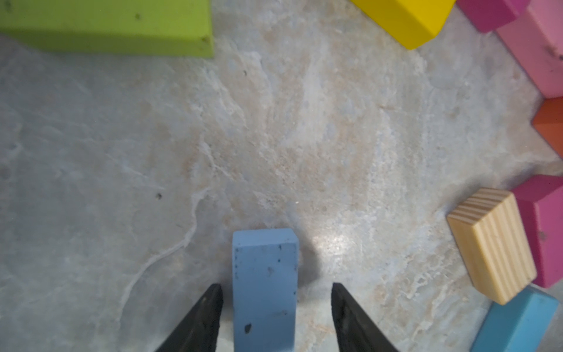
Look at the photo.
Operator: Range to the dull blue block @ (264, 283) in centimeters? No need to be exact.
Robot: The dull blue block @ (264, 283) is at a depth of 8 cm.
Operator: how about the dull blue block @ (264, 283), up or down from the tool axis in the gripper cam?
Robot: In the gripper's camera frame, the direction toward the dull blue block @ (264, 283) is up.
